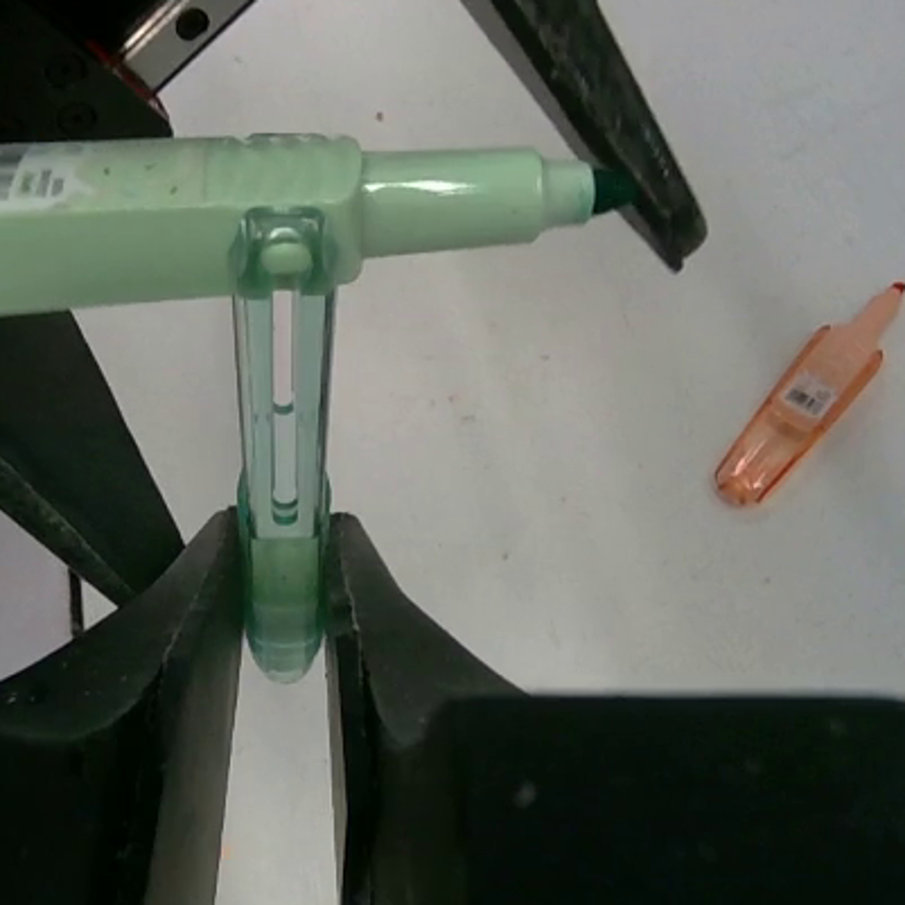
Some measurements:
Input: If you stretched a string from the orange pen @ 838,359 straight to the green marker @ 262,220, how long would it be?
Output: about 13.1 in
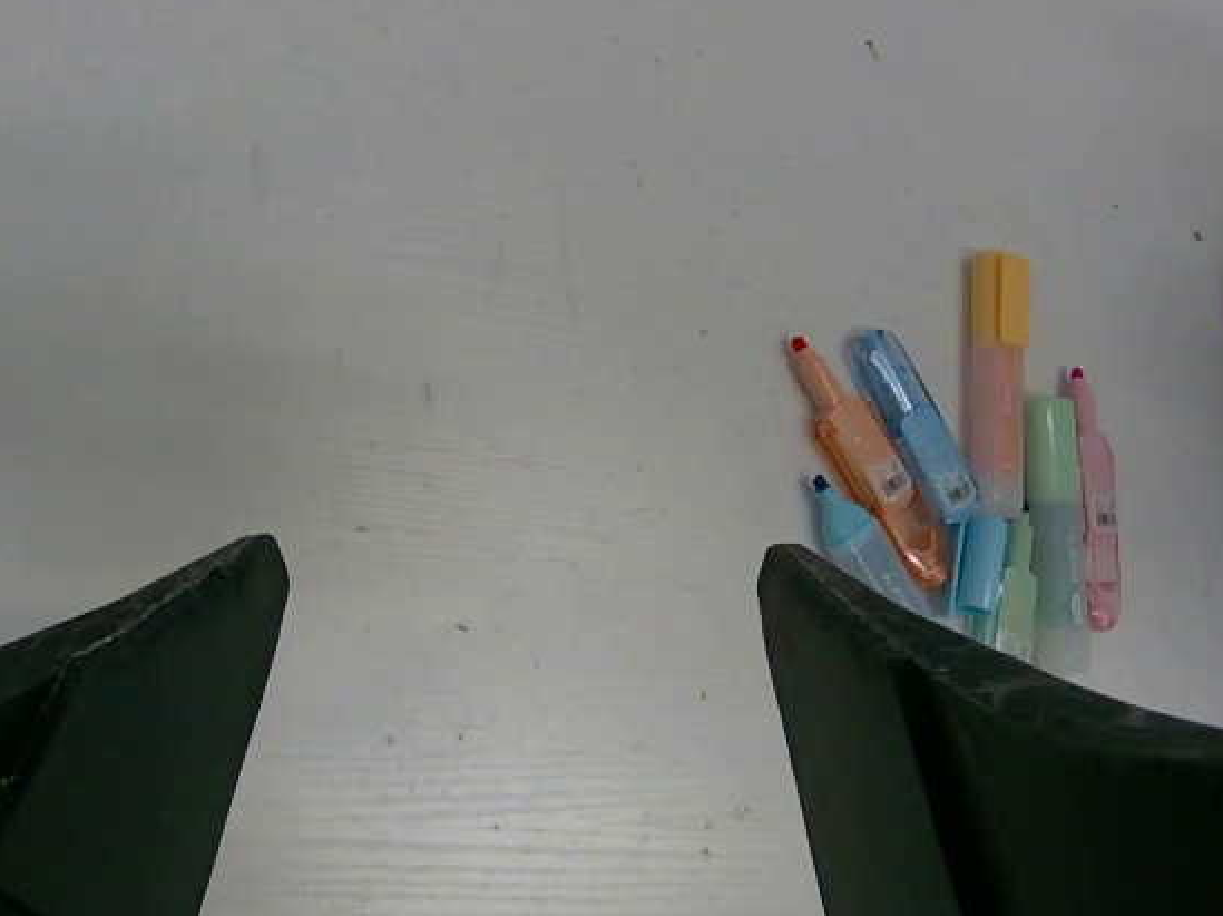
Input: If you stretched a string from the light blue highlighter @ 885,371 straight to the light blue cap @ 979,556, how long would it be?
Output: about 3.3 in
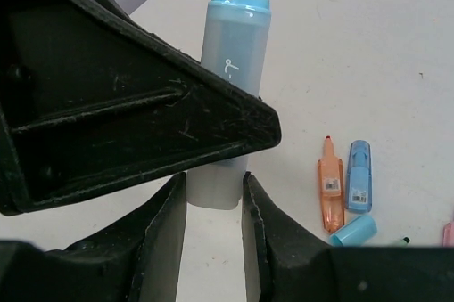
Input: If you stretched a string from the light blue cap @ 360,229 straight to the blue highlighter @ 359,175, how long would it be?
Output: about 2.4 in
